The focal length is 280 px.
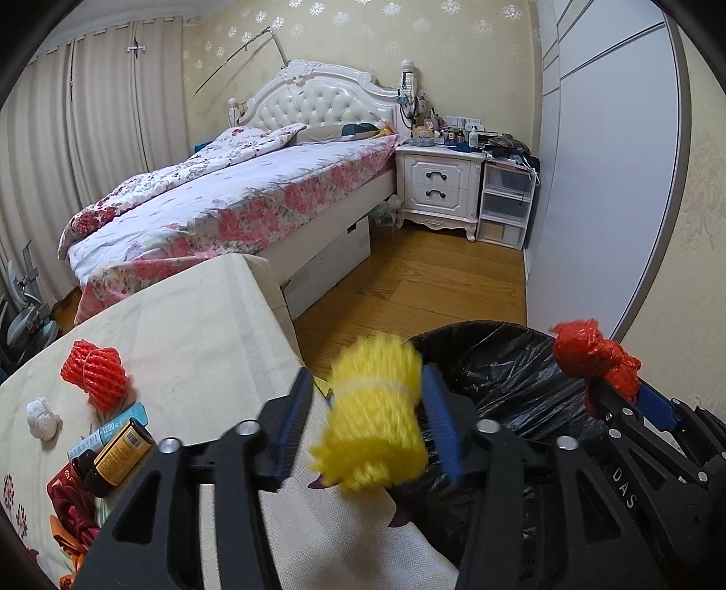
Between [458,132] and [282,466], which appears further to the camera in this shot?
[458,132]

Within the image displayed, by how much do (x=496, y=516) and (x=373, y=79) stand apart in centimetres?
230.5

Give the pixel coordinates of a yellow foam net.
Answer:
(372, 422)

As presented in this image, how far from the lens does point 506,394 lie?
0.280m

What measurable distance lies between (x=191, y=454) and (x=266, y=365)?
0.414ft

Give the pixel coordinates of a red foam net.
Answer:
[93,372]

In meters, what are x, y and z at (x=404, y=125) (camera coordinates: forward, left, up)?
(1.663, -0.264, 1.269)

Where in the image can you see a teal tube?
[109, 427]

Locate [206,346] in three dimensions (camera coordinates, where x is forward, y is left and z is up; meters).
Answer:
(0.206, 0.136, -0.035)

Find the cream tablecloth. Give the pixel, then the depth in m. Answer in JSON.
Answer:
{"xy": [182, 327], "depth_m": 0.226}

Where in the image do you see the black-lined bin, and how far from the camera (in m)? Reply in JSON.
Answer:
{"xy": [499, 363], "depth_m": 0.304}

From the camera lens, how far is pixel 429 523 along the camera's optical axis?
18.8 cm

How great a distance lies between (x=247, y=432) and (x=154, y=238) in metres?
0.653

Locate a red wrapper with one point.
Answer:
(73,499)

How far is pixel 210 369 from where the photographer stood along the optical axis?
18.6 cm

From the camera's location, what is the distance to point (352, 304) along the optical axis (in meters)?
1.250

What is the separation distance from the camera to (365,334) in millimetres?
1108

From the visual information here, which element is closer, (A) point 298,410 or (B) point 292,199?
(A) point 298,410

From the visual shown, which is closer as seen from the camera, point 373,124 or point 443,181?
point 443,181

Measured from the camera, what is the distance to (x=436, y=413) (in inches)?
3.58

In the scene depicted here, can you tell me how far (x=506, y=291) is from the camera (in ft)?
4.157

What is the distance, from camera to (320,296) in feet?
4.223

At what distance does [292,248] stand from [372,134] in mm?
1197
